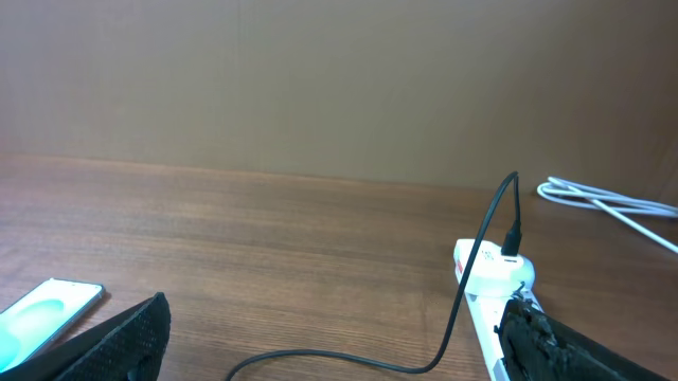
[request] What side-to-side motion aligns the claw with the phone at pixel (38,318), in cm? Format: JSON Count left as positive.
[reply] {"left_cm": 27}
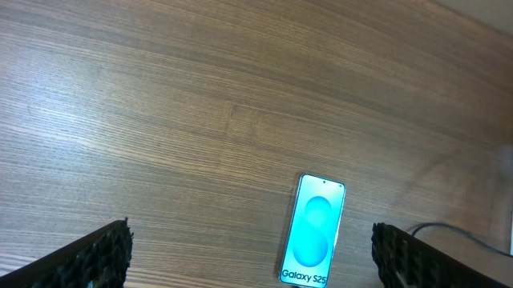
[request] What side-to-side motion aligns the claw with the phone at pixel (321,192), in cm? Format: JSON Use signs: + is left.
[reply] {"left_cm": -9}
